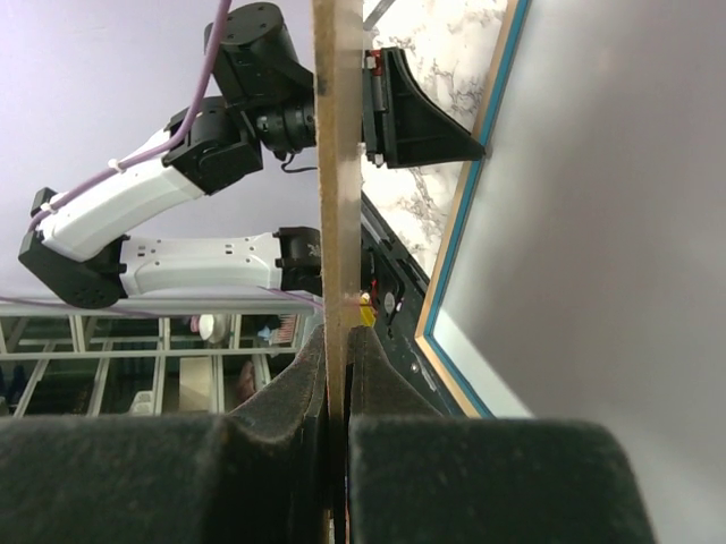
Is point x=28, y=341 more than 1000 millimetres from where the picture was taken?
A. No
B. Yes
B. Yes
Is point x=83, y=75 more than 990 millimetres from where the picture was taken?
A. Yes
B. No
B. No
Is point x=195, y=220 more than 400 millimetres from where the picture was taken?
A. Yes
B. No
A. Yes
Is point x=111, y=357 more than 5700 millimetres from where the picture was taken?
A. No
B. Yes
A. No
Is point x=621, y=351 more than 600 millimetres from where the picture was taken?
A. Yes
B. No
B. No
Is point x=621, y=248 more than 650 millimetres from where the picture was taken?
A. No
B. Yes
A. No
